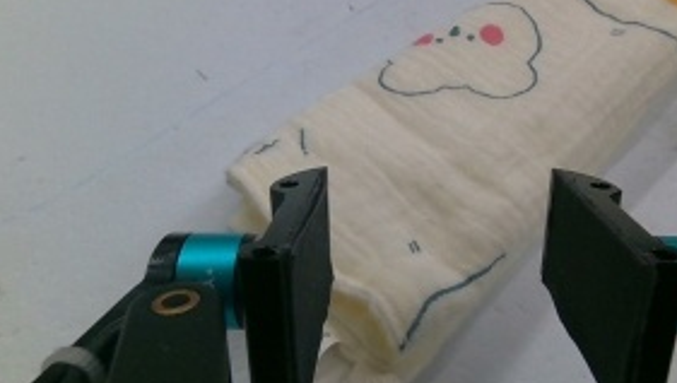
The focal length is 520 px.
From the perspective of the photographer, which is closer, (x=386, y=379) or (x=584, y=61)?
(x=386, y=379)

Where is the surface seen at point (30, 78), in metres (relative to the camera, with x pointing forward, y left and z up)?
(0.180, 0.101, 0.037)

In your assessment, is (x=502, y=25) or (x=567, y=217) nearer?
(x=567, y=217)

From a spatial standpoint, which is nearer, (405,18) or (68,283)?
(68,283)

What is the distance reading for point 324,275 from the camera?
0.291 feet

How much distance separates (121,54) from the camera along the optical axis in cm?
18.8

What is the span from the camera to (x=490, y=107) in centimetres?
14.6

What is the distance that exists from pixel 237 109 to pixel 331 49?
0.044 metres

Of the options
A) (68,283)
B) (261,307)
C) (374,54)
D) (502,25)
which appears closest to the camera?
(261,307)

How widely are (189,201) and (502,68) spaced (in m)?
0.102

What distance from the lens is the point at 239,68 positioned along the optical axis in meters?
0.188

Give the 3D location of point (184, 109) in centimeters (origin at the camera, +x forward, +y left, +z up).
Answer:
(17.6, 5.0, 2.7)

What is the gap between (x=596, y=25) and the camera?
0.553ft

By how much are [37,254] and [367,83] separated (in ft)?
0.335

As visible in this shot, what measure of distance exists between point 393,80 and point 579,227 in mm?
85

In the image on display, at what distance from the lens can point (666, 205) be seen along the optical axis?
0.165 meters

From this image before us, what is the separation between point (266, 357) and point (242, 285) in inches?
0.43

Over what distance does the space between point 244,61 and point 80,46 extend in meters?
0.057

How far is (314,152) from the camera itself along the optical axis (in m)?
0.138

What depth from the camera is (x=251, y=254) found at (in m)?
0.071

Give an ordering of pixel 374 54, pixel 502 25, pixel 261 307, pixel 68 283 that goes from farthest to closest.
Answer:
pixel 374 54 → pixel 502 25 → pixel 68 283 → pixel 261 307

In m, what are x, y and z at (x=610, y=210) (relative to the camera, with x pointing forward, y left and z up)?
(0.079, -0.043, -0.003)

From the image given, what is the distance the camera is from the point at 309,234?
8.0 cm
